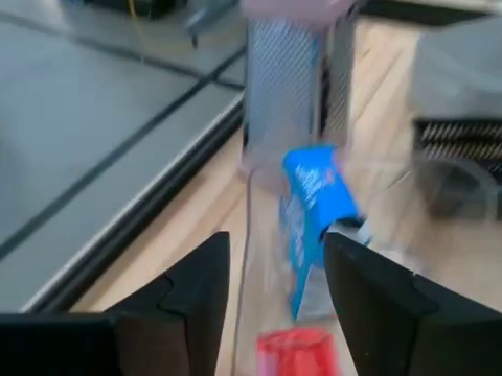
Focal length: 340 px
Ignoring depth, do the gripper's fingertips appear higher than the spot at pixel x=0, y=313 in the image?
yes

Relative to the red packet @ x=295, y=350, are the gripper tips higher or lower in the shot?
higher

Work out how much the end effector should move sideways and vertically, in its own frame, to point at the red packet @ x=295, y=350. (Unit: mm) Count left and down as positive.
[-12, 67]

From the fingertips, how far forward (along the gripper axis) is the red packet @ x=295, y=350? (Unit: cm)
2.5

